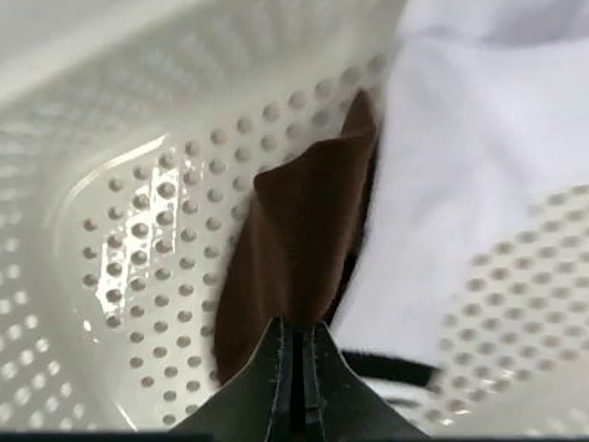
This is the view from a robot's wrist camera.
Question: i need the depth for pixel x=434, y=275
Tell me briefly.
Answer: 0.234 meters, roughly.

Question: Between pixel x=394, y=174 and pixel x=47, y=81, which is nearer the lens? Tell me briefly.
Answer: Pixel x=47, y=81, by the look of it.

Question: Please report the distance between the lens and pixel x=2, y=9. Tell me briefly.
Answer: 0.230 meters.

